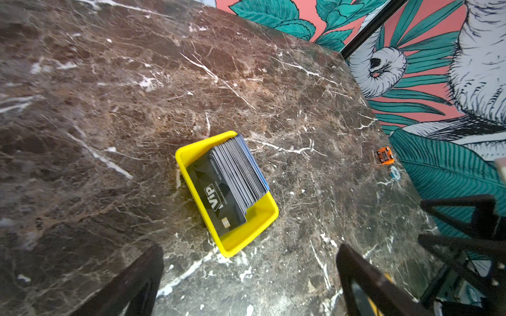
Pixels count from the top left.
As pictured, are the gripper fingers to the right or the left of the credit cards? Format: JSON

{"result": "right"}

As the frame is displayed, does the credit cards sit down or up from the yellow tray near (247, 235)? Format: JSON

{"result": "up"}

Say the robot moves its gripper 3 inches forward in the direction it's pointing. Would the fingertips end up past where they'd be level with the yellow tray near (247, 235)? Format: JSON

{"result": false}

